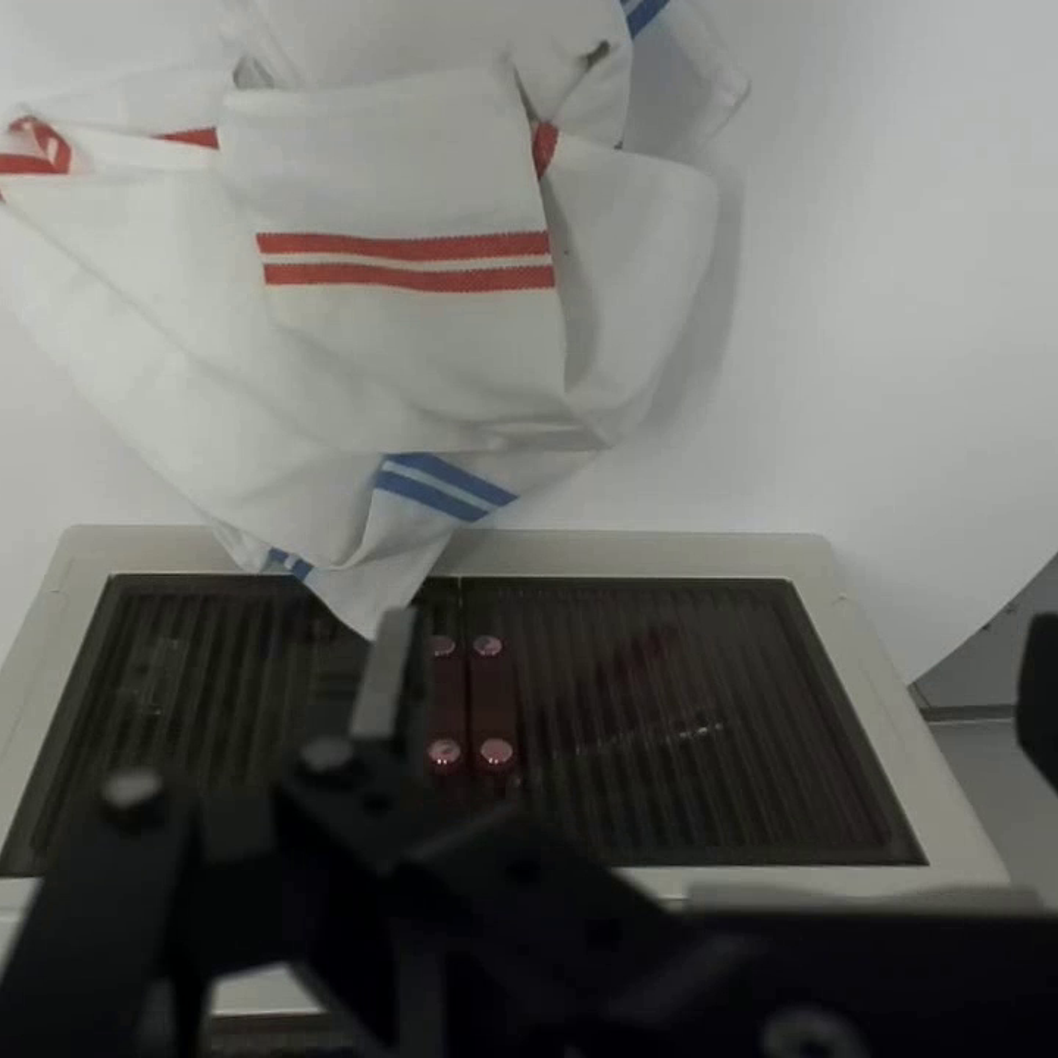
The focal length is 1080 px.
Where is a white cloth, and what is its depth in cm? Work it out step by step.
Pixel: (337, 457)
Edges: (221, 68), (547, 483)
Size in the image = √((547 − 221)² + (483 − 68)²) = 528 px
True size ≈ 25.6 cm
Depth = focal length × true size ÷ size in the image = 1080 × 25.6 ÷ 528 = 52.4 cm
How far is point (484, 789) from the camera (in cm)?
48.6
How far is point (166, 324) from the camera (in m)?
0.506
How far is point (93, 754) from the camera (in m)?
0.497
